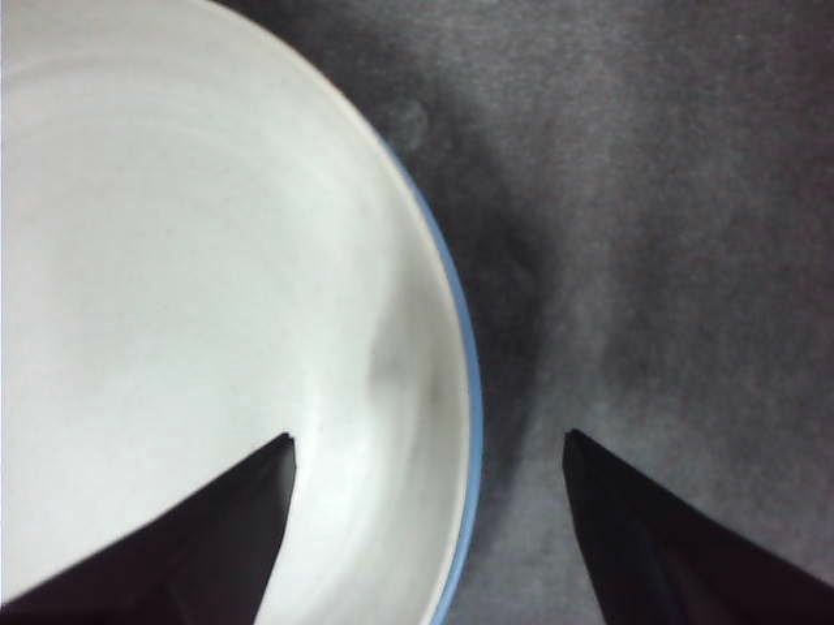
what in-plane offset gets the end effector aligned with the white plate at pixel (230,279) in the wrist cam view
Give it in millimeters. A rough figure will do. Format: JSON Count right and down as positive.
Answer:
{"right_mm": -56, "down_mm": -21}
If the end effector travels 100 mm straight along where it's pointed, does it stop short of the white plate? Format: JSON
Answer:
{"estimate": false}
